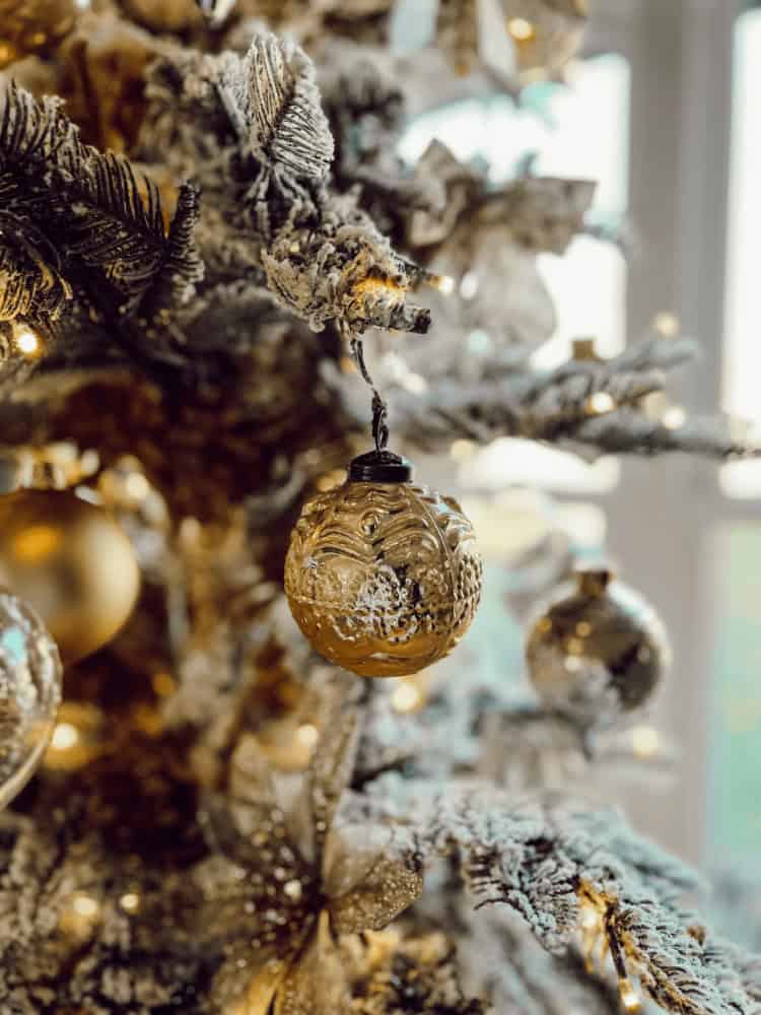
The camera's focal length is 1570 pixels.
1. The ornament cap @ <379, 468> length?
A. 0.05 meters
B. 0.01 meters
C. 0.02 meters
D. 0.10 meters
C
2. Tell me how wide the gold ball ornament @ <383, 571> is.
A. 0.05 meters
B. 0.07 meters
B
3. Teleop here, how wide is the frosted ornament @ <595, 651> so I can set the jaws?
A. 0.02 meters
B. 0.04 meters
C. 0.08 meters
C
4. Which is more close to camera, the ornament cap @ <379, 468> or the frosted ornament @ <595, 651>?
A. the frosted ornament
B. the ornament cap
B
